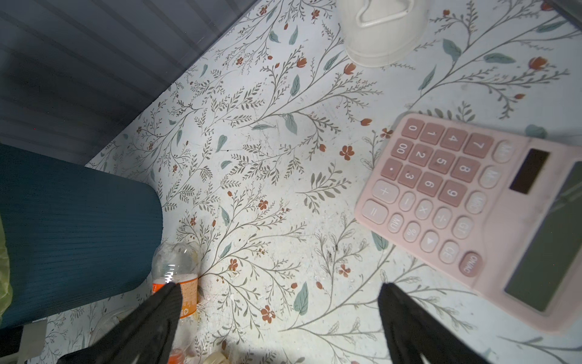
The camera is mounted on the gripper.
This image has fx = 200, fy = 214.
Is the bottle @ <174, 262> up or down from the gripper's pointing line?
down

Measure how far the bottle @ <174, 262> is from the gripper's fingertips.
9.8 in

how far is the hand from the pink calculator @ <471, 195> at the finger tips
6.9 in

